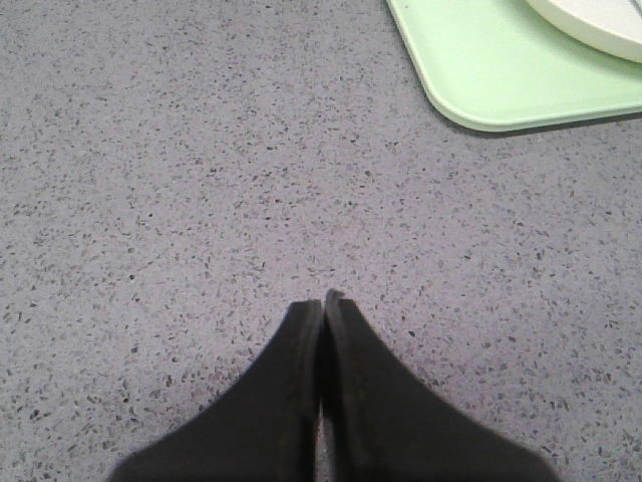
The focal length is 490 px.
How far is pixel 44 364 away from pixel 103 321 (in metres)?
0.026

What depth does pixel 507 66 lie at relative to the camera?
0.292 meters

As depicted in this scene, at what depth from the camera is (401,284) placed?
21.7cm

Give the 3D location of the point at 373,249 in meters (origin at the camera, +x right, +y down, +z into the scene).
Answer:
(0.024, 0.014, 0.225)

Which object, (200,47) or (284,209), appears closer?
(284,209)

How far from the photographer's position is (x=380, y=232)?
230 mm

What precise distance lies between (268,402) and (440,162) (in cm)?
20.2

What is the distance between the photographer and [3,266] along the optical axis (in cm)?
21.7

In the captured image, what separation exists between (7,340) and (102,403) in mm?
50

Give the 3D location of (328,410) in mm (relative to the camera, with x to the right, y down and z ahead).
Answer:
(1, 39, 101)

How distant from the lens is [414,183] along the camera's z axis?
24.7cm

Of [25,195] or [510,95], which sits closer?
[25,195]

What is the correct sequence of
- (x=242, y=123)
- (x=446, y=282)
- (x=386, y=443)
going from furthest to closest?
(x=242, y=123) > (x=446, y=282) > (x=386, y=443)

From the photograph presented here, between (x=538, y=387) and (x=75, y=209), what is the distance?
21.7 centimetres

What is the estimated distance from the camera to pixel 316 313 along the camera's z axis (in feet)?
0.361

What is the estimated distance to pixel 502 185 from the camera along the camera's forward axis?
24.7 cm

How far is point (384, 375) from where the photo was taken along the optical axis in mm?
82

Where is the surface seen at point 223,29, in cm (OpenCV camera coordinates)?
(-6.1, -11.7, 30.6)

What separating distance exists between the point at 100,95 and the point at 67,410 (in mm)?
166

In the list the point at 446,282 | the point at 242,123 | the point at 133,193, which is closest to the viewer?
the point at 446,282

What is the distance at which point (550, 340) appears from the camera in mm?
206

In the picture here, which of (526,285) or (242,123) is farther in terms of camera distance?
(242,123)

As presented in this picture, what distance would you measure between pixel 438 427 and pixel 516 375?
149 millimetres
